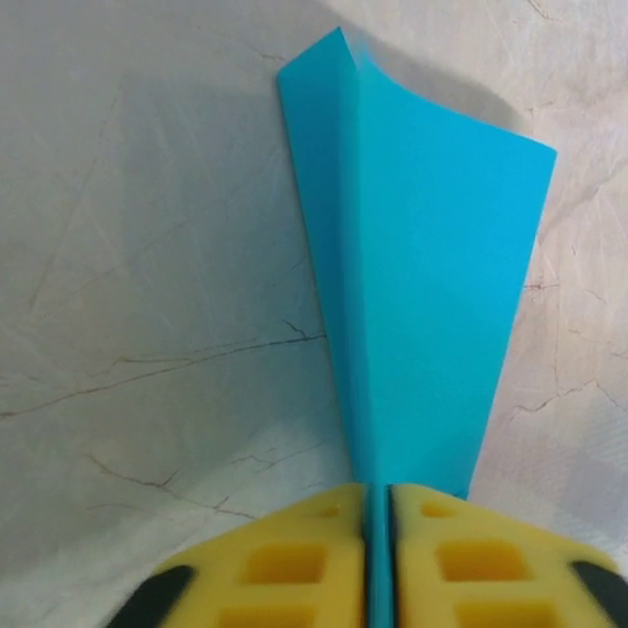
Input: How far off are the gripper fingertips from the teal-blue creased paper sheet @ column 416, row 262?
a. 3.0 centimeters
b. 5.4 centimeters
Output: b. 5.4 centimeters
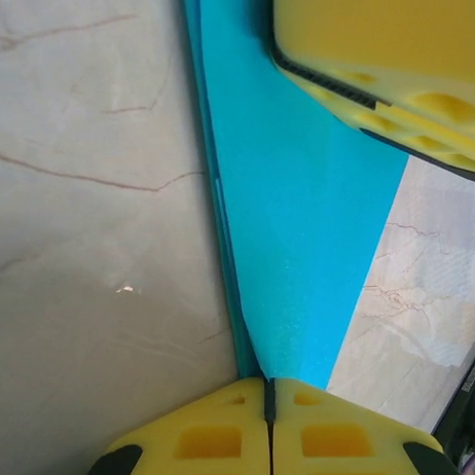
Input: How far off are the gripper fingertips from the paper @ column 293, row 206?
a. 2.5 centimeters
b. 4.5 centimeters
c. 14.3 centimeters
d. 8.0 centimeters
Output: b. 4.5 centimeters
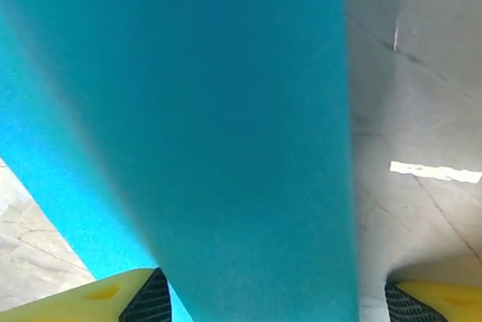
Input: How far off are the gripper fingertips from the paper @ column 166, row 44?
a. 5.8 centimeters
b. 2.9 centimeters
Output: a. 5.8 centimeters
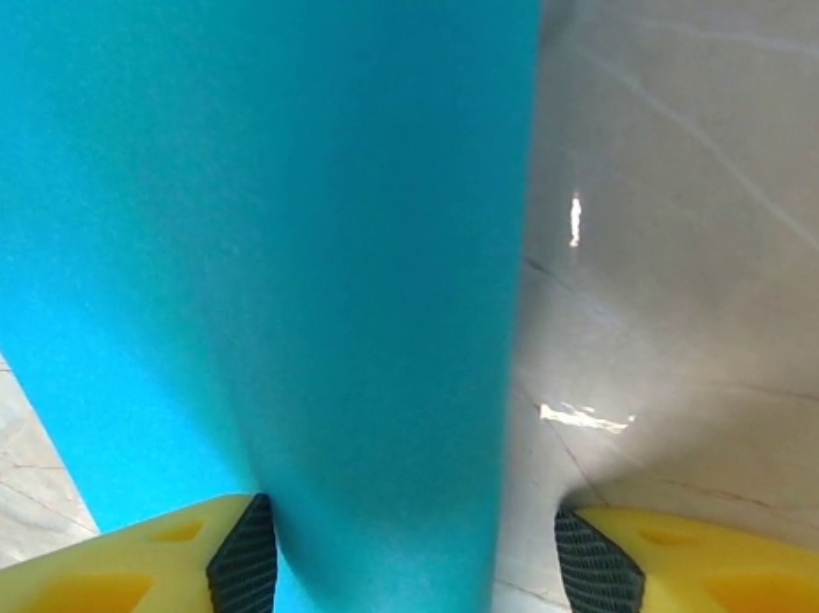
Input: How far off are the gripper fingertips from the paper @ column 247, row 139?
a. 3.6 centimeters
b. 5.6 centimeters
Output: b. 5.6 centimeters
